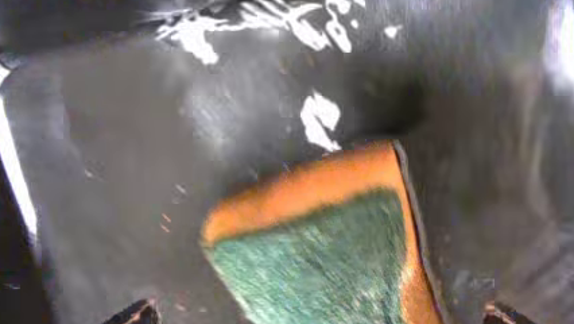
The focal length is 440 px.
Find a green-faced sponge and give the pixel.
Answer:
[336, 288]

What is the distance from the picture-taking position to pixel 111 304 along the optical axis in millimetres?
147

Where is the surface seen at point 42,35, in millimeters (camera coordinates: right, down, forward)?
(-65, -34, 121)

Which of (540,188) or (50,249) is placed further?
(50,249)

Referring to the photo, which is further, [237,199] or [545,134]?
[237,199]

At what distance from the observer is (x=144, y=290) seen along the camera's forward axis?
0.472 ft

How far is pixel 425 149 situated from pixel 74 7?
9.5cm

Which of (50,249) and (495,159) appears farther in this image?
(50,249)

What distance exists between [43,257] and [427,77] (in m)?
0.131

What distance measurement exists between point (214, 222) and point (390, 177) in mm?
53

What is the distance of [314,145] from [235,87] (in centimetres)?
2.7

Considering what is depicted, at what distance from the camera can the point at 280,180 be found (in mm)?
127

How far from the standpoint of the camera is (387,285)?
0.120 metres

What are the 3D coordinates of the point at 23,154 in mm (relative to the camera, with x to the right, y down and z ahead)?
(-80, -2, 139)

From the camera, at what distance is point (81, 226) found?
142 mm

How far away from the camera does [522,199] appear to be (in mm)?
115

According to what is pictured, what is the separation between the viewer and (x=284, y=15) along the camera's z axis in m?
0.116

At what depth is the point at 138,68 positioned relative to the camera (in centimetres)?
12.7
